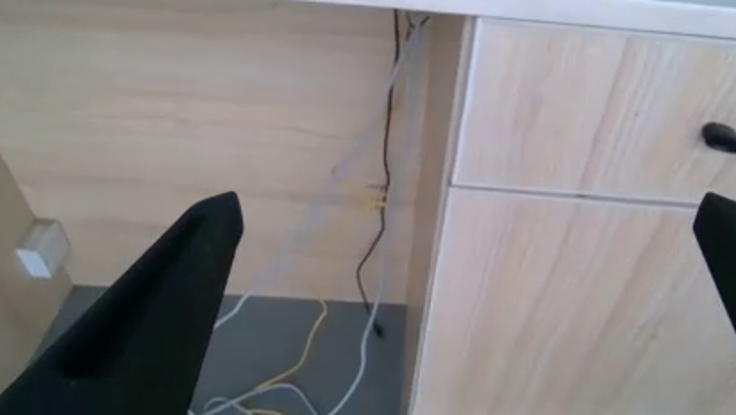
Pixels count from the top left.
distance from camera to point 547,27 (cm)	33
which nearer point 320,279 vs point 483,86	point 483,86
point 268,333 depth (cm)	130
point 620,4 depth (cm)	32
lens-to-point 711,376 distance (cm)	58
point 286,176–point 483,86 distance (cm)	78
